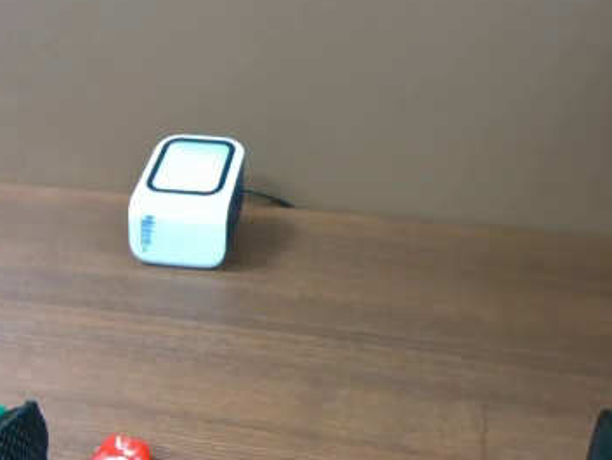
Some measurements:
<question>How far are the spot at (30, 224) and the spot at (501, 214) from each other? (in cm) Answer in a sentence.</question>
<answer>Going straight from the spot at (30, 224) to the spot at (501, 214) covers 49.9 cm.</answer>
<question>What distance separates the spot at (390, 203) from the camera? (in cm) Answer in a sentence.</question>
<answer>The spot at (390, 203) has a depth from the camera of 62.8 cm.</answer>
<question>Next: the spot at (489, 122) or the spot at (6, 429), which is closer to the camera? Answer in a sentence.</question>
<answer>The nearer to the camera, of the spot at (489, 122) and the spot at (6, 429), is the spot at (6, 429).</answer>
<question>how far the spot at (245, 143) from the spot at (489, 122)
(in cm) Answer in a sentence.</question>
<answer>Measured point to point, the spot at (245, 143) and the spot at (489, 122) are 26.0 cm apart.</answer>
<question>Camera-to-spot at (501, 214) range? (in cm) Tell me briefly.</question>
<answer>The depth of the spot at (501, 214) is 61.4 cm.</answer>
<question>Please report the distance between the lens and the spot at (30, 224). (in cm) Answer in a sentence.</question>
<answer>By my estimate, the spot at (30, 224) is 58.1 cm from the camera.</answer>
